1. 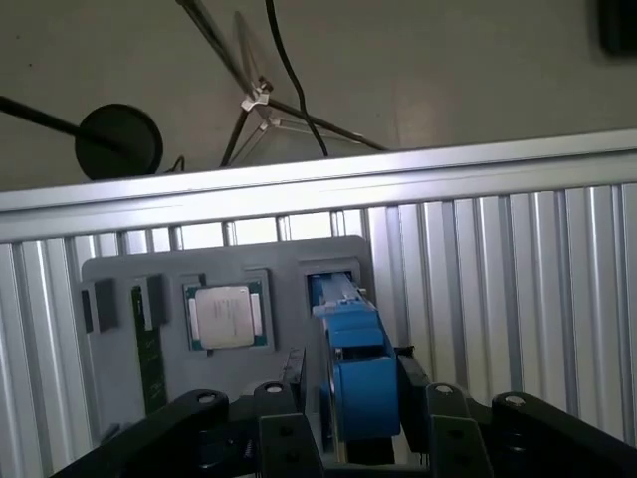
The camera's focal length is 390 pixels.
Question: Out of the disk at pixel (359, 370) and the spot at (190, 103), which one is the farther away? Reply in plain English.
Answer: Of the disk at pixel (359, 370) and the spot at (190, 103), the more distant from the viewpoint is the spot at (190, 103).

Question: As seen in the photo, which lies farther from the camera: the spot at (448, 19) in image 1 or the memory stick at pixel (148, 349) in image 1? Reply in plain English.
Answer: Between the spot at (448, 19) in image 1 and the memory stick at pixel (148, 349) in image 1, the one lying at greater depth is the spot at (448, 19) in image 1.

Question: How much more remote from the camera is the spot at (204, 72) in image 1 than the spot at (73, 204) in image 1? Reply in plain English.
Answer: Measured from the camera, the spot at (204, 72) in image 1 sits behind the spot at (73, 204) in image 1 by 791 millimeters.

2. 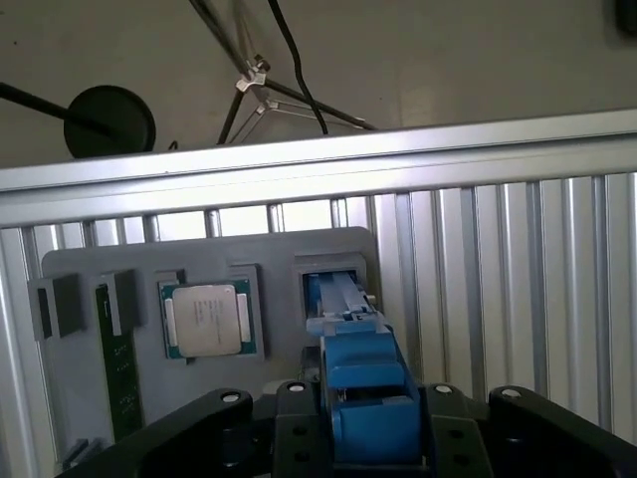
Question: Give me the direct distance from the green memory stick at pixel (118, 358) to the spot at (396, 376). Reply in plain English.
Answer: From the green memory stick at pixel (118, 358) to the spot at (396, 376) it is 194 millimeters.

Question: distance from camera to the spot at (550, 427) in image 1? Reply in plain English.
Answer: The estimated depth of the spot at (550, 427) in image 1 from the camera is 86 millimeters.

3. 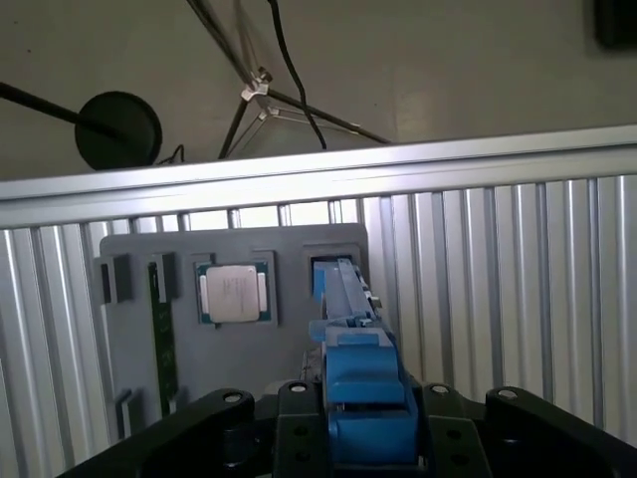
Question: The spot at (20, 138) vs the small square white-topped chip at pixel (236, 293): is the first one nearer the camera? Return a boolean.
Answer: false

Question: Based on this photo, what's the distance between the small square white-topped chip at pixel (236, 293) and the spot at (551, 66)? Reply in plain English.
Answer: As the crow flies, the small square white-topped chip at pixel (236, 293) to the spot at (551, 66) is 1169 millimeters.

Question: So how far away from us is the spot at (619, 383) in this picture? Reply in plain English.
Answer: Seen from the camera, the spot at (619, 383) lies at a depth of 311 millimeters.

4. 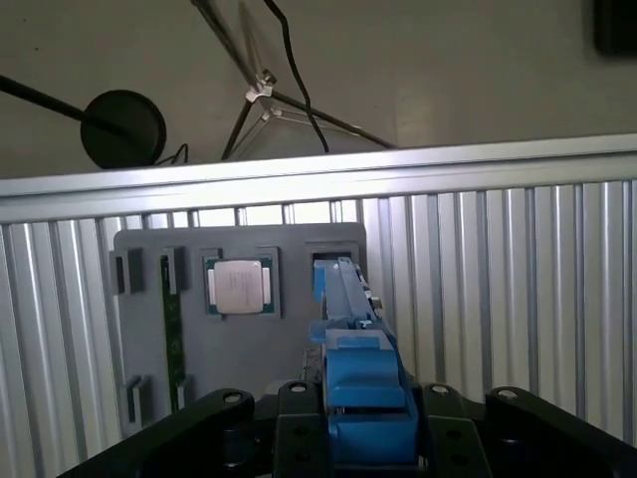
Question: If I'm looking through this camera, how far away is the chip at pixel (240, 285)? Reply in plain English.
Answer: From the viewpoint of this photo, the chip at pixel (240, 285) is 308 millimeters away.

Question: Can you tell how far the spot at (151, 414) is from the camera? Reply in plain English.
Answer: The scene depth at the spot at (151, 414) is 324 millimeters.

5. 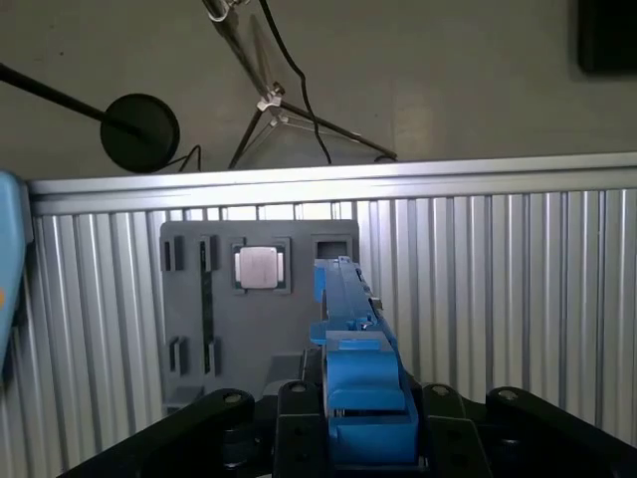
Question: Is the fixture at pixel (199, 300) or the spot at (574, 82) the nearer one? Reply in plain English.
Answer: Weighing the fixture at pixel (199, 300) against the spot at (574, 82) for camera distance, the nearer is the fixture at pixel (199, 300).

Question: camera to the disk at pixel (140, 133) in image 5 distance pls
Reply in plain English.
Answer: The range from the camera to the disk at pixel (140, 133) in image 5 is 1191 millimeters.

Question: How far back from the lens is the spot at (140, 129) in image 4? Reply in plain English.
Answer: The camera's distance to the spot at (140, 129) in image 4 comes out to 1108 millimeters.

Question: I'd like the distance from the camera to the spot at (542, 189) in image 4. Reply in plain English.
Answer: Measured from the camera, the spot at (542, 189) in image 4 is 320 millimeters away.

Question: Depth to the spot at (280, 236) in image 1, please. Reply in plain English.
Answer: The distance between the lens and the spot at (280, 236) in image 1 is 282 millimeters.

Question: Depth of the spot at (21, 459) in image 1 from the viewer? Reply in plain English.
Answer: The camera is separated from the spot at (21, 459) in image 1 by 296 millimeters.

